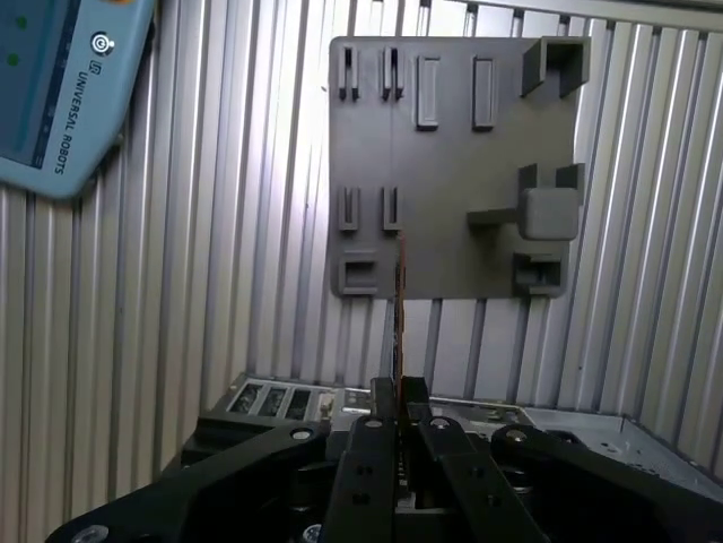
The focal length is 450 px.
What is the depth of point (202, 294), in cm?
38.5
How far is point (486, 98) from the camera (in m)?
0.36
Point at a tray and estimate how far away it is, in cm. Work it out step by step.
Position in the image: (452, 170)
Opposite edges: (460, 37), (460, 299)
Size in the image = 299 - 37 = 262 px
Physical size ≈ 21.6 cm
Depth = focal length · physical size / size in the image = 450 · 21.6 / 262 = 37.1 cm
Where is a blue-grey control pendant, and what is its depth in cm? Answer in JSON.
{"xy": [57, 92], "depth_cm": 33.2}
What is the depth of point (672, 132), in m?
0.38
